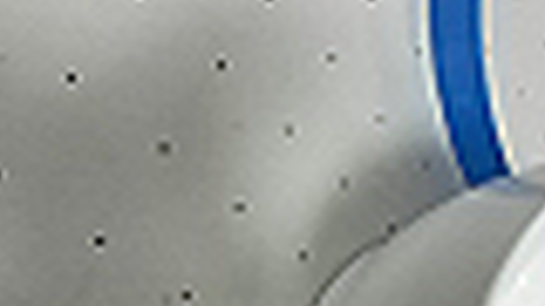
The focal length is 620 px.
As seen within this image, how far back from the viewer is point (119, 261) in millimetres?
145

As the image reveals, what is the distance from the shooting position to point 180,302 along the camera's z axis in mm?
153

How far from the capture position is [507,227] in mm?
112

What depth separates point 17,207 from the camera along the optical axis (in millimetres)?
133

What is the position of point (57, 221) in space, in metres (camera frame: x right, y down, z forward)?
(-0.045, 0.015, 0.137)

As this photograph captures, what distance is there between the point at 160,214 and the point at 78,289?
0.96 inches

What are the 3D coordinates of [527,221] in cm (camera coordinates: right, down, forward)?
(4.8, 1.3, 11.0)

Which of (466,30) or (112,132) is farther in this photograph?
(466,30)

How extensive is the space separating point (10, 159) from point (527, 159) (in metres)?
0.178

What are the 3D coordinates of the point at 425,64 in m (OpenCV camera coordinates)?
(0.049, -0.028, 0.197)

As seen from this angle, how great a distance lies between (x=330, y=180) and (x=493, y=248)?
0.072m

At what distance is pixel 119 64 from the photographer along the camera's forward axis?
144 mm

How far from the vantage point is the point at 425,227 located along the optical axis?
13.7 cm

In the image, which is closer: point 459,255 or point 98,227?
point 459,255

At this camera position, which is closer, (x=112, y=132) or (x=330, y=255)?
(x=112, y=132)

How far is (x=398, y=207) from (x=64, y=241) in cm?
10.1

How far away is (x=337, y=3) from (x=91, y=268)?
9.6 centimetres

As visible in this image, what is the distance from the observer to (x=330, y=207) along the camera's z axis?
17.8cm

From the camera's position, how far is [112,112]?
143 mm

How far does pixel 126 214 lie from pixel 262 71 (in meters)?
0.050

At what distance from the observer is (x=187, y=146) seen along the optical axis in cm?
15.3

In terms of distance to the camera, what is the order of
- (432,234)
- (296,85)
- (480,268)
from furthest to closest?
(296,85), (432,234), (480,268)

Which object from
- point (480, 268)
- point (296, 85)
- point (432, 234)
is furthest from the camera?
point (296, 85)
